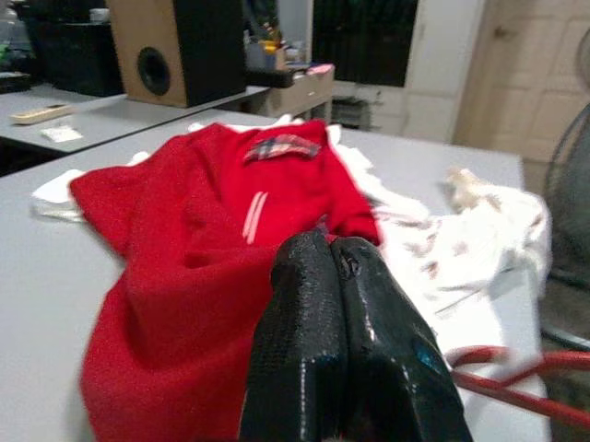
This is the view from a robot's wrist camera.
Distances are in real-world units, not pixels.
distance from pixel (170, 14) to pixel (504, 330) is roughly 0.846 m
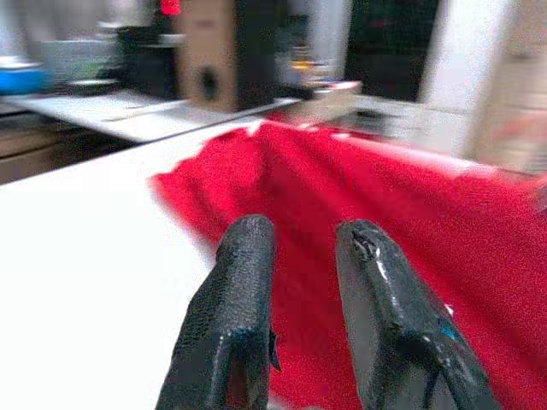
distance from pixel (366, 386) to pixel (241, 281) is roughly 0.033 m
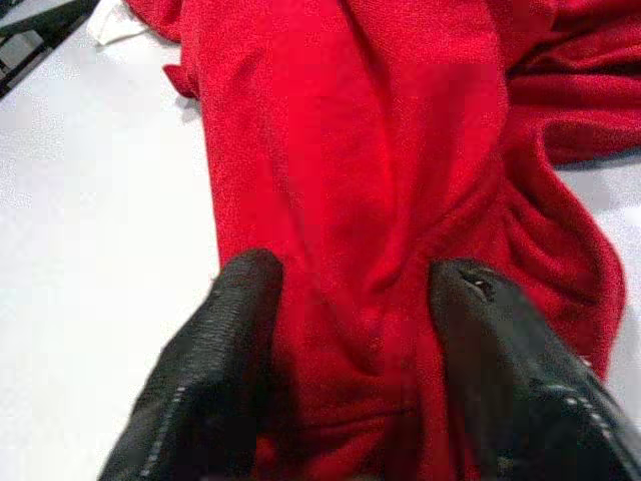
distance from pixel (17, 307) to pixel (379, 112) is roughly 0.198 m
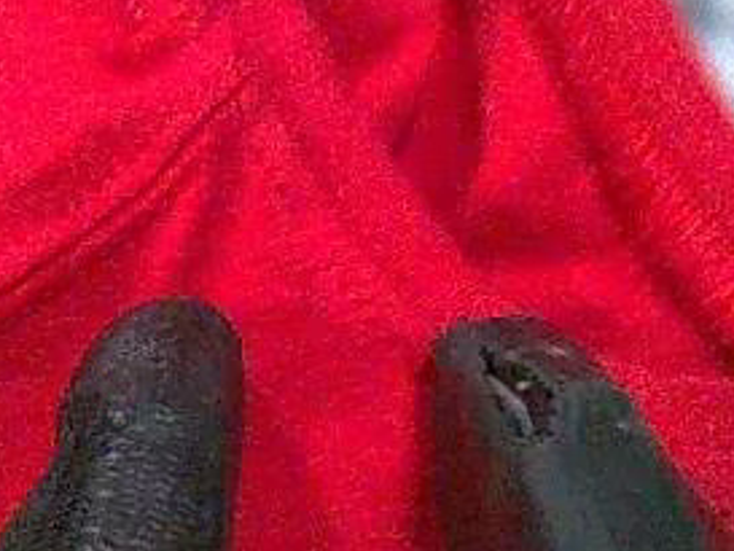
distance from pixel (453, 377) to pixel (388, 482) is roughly 0.019 m
